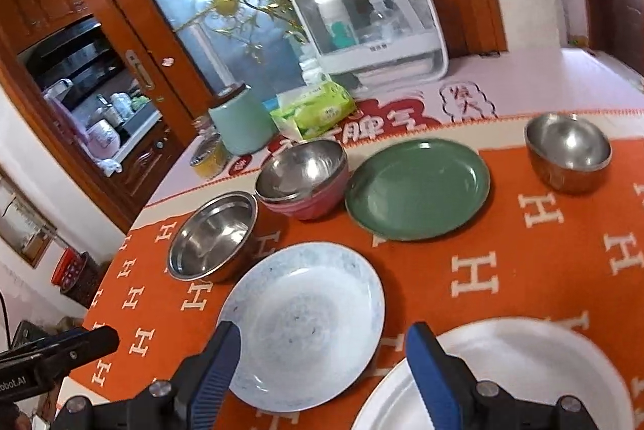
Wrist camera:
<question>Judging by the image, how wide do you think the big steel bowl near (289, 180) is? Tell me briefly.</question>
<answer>Approximately 118 mm.</answer>
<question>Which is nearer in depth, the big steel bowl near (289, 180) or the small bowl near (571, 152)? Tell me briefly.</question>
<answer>The small bowl, by the look of it.</answer>
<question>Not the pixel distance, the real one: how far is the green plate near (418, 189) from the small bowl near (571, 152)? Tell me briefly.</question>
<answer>About 203 mm, straight-line.</answer>
